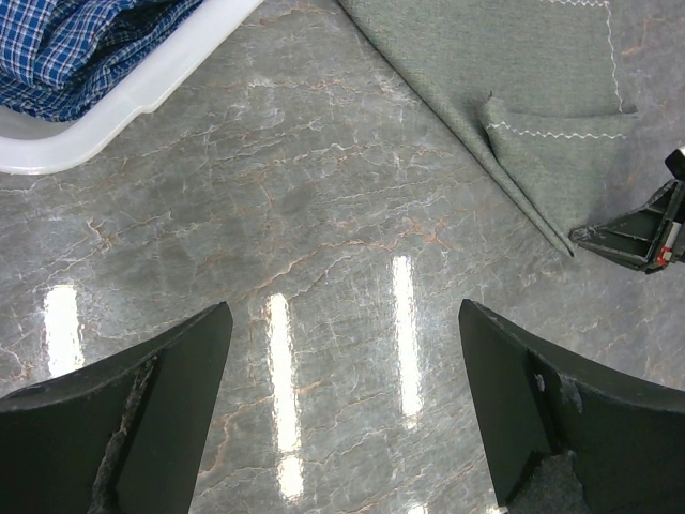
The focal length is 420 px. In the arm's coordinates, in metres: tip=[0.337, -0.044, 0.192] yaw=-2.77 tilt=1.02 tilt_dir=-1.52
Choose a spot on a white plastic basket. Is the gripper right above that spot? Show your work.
White plastic basket: at (36, 147)
Going straight down, the gripper lands at: (233, 297)
Error right in the image ≈ -0.105 m
Error up in the image ≈ 0.067 m
Image right, in the arm's axes = (cos(yaw), sin(yaw)) = (cos(-2.77), sin(-2.77)) = (-0.932, -0.363)
Image up, in the arm's axes = (-sin(yaw), cos(yaw)) = (0.363, -0.932)
Move = error right × image right + error up × image up = -0.105 × (-0.932, -0.363) + 0.067 × (0.363, -0.932) = (0.122, -0.024) m
Target = tip + move = (0.337, -0.044) + (0.122, -0.024) = (0.459, -0.068) m
Length of the move = √(0.122² + (-0.024)²) = 0.124 m
Lined up (within 0.02 m)? 0.124 ≥ 0.02, so no
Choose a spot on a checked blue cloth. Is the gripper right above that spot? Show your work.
Checked blue cloth: at (67, 50)
Going straight down, the gripper lands at: (233, 297)
Error right in the image ≈ -0.098 m
Error up in the image ≈ 0.120 m
Image right, in the arm's axes = (cos(yaw), sin(yaw)) = (cos(-2.77), sin(-2.77)) = (-0.932, -0.363)
Image up, in the arm's axes = (-sin(yaw), cos(yaw)) = (0.363, -0.932)
Move = error right × image right + error up × image up = -0.098 × (-0.932, -0.363) + 0.120 × (0.363, -0.932) = (0.135, -0.076) m
Target = tip + move = (0.337, -0.044) + (0.135, -0.076) = (0.472, -0.120) m
Length of the move = √(0.135² + (-0.076)²) = 0.155 m
Lined up (within 0.02 m)? 0.155 ≥ 0.02, so no
